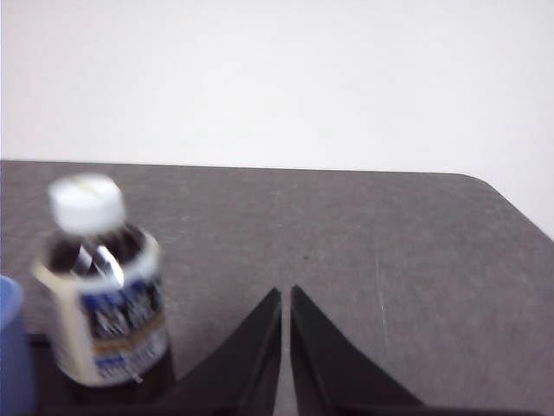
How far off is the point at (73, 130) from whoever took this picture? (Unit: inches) Approximately 27.3 in.
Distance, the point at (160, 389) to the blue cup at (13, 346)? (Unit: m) ~0.100 m
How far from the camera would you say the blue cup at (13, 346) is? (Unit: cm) The camera is 25.2 cm from the blue cup at (13, 346).
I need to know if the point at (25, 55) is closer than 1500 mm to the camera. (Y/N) Y
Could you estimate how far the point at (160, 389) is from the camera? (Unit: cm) Looks like 24.8 cm.
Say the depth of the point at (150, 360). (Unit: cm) About 22.9 cm.
